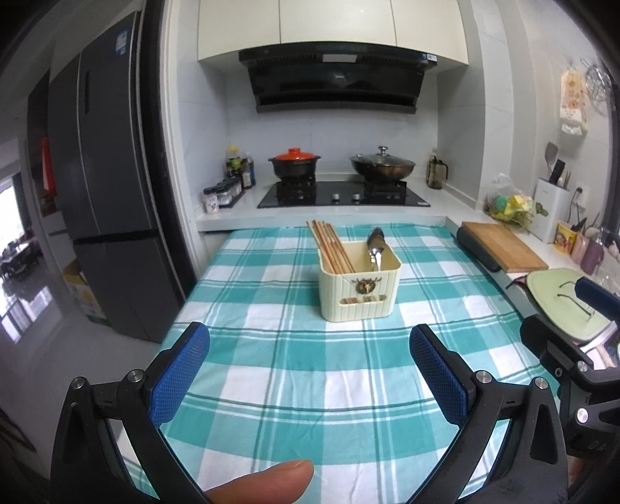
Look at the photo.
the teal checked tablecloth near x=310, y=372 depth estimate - 0.387 meters
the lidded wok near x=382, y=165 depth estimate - 0.934 meters
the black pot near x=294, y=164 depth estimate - 1.008 meters
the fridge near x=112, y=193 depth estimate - 0.783 meters
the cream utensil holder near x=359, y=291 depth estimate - 0.449 meters
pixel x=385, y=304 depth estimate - 0.474 meters
